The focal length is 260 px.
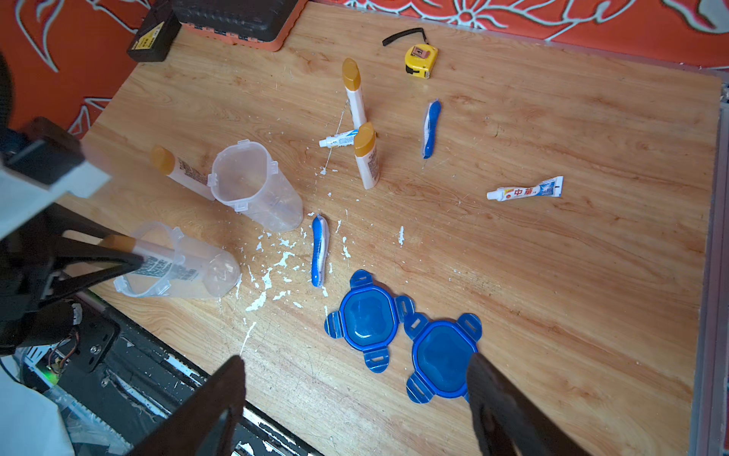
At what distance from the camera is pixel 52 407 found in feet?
1.290

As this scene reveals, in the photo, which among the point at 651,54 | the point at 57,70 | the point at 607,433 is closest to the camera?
the point at 607,433

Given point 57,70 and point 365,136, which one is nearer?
point 365,136

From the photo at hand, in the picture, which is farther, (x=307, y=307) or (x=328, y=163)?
(x=328, y=163)

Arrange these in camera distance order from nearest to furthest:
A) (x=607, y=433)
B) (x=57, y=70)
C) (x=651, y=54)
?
1. (x=607, y=433)
2. (x=651, y=54)
3. (x=57, y=70)

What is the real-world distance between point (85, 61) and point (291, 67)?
18.82 inches

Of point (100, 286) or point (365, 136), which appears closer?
point (365, 136)

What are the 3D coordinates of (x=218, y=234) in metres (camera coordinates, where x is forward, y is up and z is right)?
(0.449, -0.020, -0.243)

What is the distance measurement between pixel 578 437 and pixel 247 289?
0.469 meters

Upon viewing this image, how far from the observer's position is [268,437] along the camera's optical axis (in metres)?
0.346

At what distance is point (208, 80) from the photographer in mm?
566

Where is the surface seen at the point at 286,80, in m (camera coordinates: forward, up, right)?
(0.533, 0.275, -0.147)

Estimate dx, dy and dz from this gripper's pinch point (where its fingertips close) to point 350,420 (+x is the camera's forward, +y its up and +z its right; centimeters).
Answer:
(24.2, -19.4, -0.9)

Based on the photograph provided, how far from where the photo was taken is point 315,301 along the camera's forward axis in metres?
0.391

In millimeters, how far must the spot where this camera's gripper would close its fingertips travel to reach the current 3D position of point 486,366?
44

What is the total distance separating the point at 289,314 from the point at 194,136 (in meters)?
0.396

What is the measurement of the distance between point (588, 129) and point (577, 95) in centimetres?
6.4

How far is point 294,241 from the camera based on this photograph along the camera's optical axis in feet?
1.394

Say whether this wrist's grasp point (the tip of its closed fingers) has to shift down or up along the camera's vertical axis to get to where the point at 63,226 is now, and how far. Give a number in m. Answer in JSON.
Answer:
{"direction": "up", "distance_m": 0.047}

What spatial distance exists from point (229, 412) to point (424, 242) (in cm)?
34.3

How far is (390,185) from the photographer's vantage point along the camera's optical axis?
0.429 meters

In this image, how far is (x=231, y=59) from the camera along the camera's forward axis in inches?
22.65

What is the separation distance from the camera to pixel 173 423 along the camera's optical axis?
6.5cm

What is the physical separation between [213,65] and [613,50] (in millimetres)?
794

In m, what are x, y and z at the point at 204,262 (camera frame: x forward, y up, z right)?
(0.342, -0.051, -0.204)

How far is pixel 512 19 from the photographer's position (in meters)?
0.483

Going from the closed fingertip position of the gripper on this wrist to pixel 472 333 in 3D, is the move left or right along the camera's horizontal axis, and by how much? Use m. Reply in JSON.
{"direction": "right", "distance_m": 0.155}
